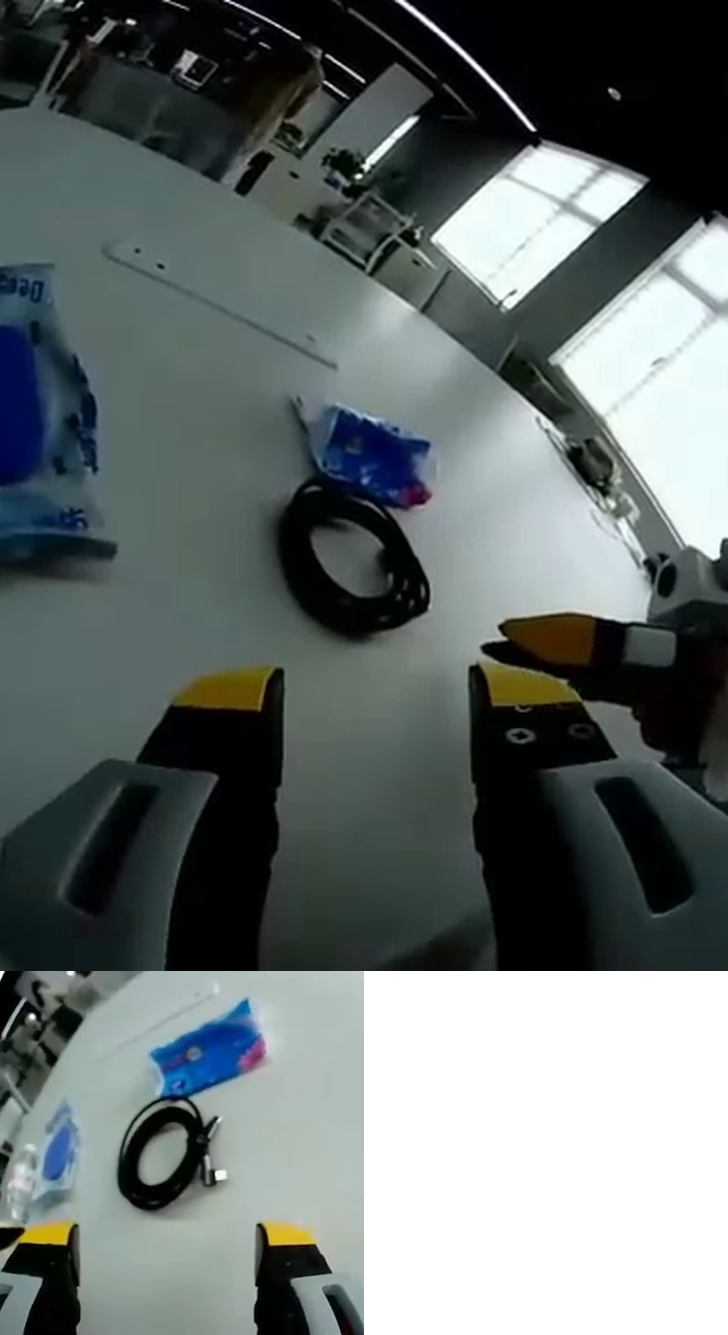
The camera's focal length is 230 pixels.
The depth of the bottle at pixel (x=20, y=1182) is 35 cm.
The distance from the bottle at pixel (x=20, y=1182) to the blue-item packet at pixel (x=57, y=1155) is 9 cm.
In this image, the surface at (x=87, y=1026) is behind the blue-item packet at pixel (x=57, y=1155) by roughly 45 cm.
The blue tissue pack at pixel (x=212, y=1051) has a depth from the camera of 24 cm.
